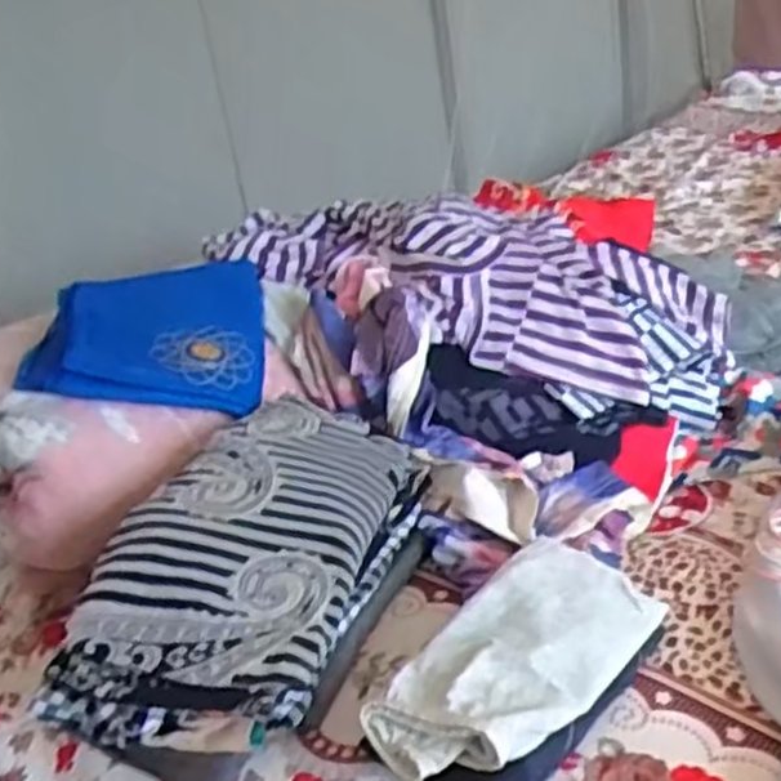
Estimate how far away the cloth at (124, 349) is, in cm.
81.5
